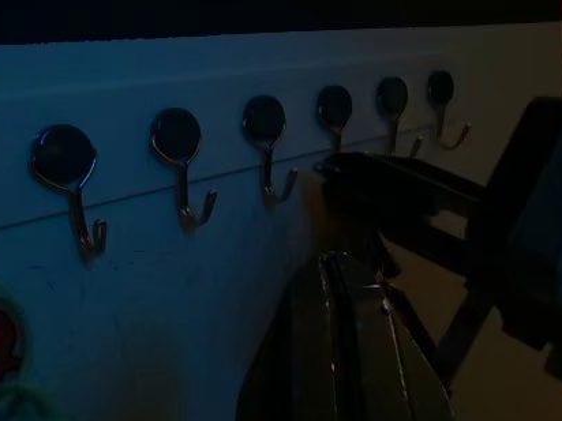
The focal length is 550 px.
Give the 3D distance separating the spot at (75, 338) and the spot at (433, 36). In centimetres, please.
23.4 cm.
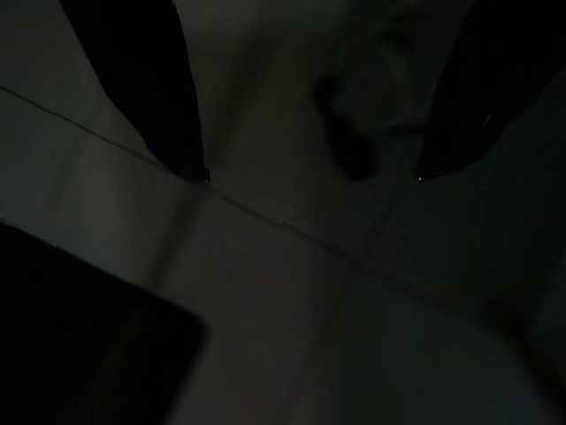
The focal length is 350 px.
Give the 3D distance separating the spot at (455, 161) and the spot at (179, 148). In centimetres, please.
7.0 cm.
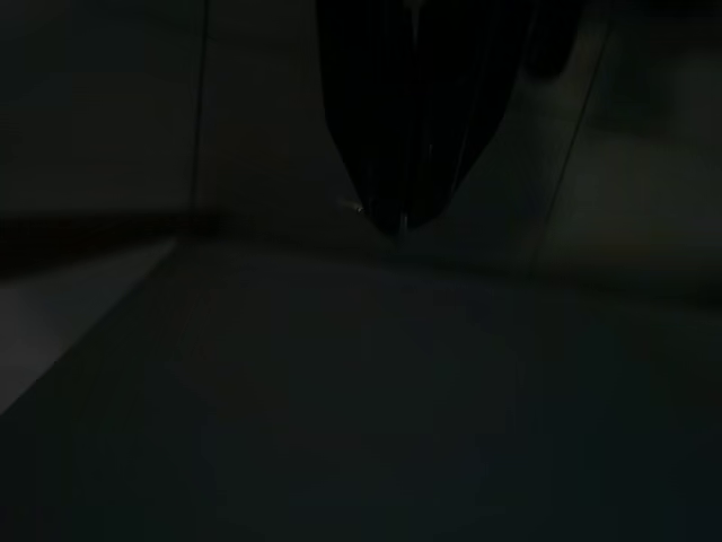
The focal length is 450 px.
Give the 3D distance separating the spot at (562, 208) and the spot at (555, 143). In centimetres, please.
10.8 cm.
